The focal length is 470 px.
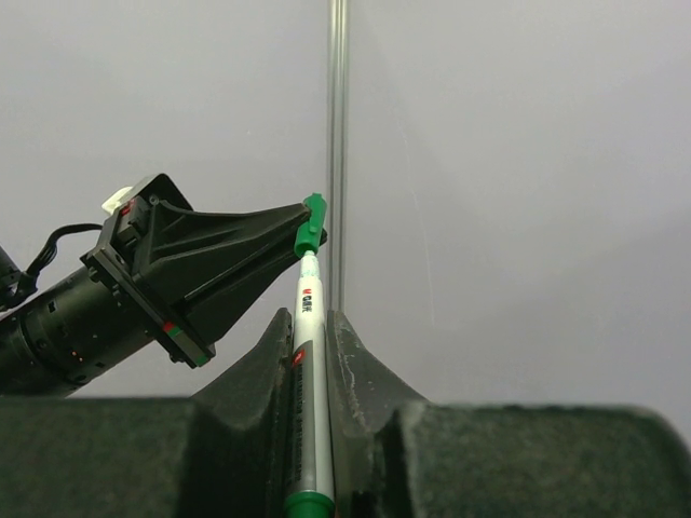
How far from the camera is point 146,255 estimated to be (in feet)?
0.723

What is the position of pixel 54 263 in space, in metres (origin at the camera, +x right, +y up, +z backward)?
(-0.391, -0.006, -0.599)

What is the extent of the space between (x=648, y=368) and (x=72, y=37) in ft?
2.973

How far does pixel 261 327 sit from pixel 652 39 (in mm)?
734

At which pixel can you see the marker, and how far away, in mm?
(309, 313), 139 mm

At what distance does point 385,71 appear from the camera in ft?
2.885

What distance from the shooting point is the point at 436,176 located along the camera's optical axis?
0.839 meters

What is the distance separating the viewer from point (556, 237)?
0.722 meters

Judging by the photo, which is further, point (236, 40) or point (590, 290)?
point (236, 40)

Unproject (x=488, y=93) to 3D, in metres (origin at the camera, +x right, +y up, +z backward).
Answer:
(0.226, 0.264, -0.760)

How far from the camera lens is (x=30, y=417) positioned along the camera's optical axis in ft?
0.102

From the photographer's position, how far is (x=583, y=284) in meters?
0.706

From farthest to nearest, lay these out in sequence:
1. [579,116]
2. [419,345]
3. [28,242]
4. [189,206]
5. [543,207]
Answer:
[419,345]
[543,207]
[579,116]
[28,242]
[189,206]

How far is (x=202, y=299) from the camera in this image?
0.221 m

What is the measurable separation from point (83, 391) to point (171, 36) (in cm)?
55.0

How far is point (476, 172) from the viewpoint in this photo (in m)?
0.791

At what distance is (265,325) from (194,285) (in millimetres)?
689

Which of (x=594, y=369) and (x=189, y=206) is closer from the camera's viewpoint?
(x=189, y=206)
